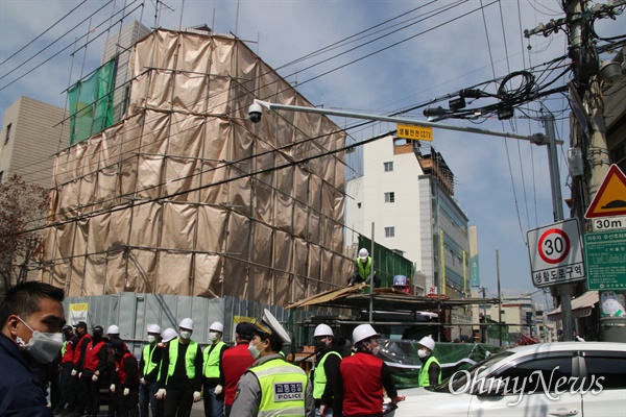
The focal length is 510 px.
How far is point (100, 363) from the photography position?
10367 mm

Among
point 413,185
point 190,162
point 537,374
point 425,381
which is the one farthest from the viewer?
point 413,185

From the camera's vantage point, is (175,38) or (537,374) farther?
(175,38)

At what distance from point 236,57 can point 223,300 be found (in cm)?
903

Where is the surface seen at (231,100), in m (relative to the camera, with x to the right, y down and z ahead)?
(-2.97, -3.92, 18.41)

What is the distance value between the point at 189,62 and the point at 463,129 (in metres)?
12.0

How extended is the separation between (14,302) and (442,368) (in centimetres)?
882

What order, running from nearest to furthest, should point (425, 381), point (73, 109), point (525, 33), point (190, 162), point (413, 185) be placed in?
point (425, 381) < point (525, 33) < point (190, 162) < point (73, 109) < point (413, 185)

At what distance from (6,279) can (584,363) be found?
2435cm

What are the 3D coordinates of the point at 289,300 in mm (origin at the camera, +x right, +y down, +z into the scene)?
(-953, 3748, 20594)

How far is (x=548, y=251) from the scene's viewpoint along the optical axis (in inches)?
258

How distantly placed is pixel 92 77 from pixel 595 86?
2070 cm

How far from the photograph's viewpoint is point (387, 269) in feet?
91.0

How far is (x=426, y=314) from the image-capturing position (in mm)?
14672

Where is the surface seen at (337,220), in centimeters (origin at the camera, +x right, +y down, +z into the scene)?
(124, 61, 2569)

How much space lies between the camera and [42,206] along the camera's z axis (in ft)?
76.5

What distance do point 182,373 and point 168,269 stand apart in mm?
9399

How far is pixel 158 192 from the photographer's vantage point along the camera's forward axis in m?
17.5

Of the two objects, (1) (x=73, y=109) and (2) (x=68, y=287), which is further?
(1) (x=73, y=109)

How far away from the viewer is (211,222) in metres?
17.2

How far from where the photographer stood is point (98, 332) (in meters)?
10.7

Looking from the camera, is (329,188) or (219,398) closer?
(219,398)

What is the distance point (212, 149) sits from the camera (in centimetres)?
1797
